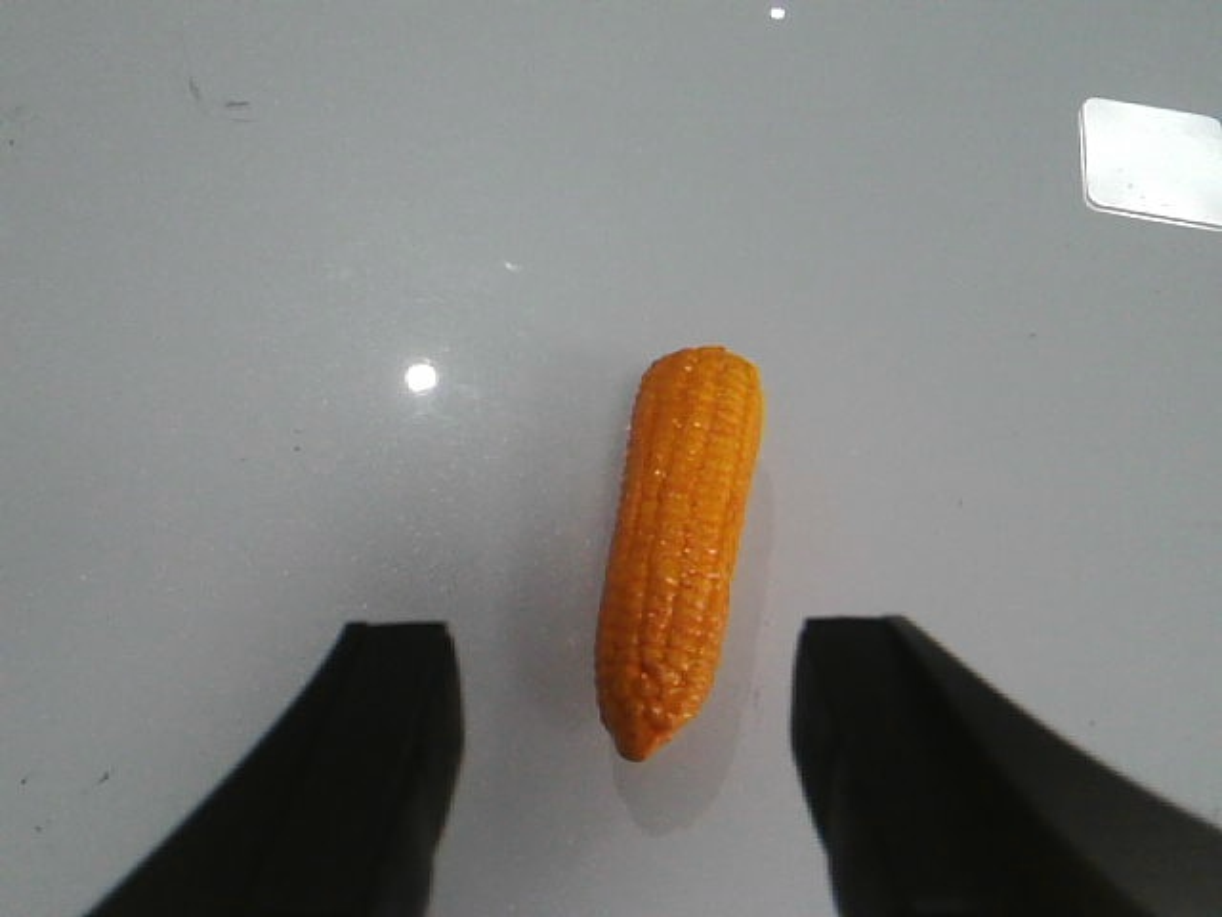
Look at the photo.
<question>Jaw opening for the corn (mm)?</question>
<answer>38</answer>
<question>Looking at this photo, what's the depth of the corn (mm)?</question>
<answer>303</answer>
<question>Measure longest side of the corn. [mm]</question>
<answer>134</answer>
